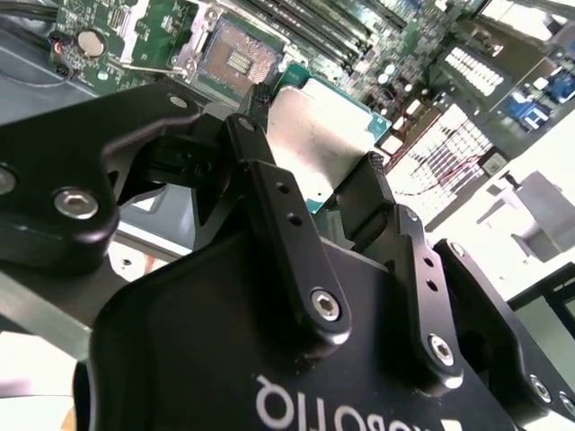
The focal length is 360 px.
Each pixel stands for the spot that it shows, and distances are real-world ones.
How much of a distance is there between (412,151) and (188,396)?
1.211ft

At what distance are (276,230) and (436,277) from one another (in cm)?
5.1

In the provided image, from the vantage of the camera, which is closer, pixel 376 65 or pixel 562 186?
pixel 376 65

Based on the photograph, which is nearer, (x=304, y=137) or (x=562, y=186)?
(x=304, y=137)

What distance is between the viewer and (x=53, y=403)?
1.102 ft

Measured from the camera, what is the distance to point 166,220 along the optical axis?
0.859ft

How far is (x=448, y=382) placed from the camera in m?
0.072

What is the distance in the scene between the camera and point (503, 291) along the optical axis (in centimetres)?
54.0

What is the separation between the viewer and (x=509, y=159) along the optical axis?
20.7 cm

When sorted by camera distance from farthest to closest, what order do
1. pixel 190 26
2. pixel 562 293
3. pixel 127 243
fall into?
pixel 562 293 > pixel 190 26 > pixel 127 243

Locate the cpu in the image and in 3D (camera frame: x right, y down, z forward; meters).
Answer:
(319, 130), at (0.014, -0.036, 0.152)

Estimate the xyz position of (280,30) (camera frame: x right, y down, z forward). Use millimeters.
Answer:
(-4, -152, 293)

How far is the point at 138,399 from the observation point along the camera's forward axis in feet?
0.164

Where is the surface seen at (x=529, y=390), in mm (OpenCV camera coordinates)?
(61, 44, 88)

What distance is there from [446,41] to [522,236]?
0.933ft

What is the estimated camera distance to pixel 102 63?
30.8 cm

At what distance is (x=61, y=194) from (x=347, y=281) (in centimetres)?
6.5

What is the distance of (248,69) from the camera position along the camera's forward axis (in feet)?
1.022
